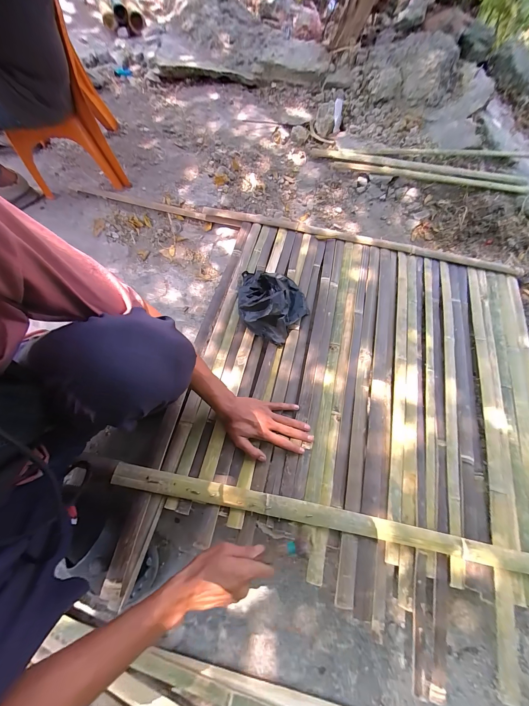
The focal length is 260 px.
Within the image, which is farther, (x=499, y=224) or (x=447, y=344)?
(x=499, y=224)

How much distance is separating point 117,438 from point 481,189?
144.3 centimetres

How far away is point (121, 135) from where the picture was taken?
1.133 meters

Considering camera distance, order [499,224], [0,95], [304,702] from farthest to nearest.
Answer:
[499,224] > [0,95] > [304,702]

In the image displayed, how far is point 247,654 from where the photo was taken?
50.1cm

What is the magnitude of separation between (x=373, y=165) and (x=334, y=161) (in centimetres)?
14.8

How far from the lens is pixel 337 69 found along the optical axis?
1.061m

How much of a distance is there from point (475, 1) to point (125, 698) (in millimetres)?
2461

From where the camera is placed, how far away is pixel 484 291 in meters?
0.802

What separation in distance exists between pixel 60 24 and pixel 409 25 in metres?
1.278

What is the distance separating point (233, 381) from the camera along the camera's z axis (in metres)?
0.622

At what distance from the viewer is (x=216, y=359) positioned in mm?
650

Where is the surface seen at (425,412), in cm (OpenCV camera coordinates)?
(39.2, 14.6, 62.1)

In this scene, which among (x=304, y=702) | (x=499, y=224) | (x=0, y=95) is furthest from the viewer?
(x=499, y=224)

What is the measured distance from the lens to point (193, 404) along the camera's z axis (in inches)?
23.80

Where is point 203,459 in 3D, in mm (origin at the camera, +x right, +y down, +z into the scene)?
(-130, 227, 544)

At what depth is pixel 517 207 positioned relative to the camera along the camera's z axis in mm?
904

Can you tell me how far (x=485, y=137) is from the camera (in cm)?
98.5

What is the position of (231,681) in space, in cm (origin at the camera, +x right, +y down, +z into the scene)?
(-6.2, 61.3, 47.7)

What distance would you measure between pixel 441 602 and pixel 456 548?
10.1 centimetres

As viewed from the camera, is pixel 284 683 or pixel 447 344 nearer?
pixel 284 683

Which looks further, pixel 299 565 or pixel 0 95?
pixel 0 95

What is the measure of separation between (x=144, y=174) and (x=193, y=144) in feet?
0.868
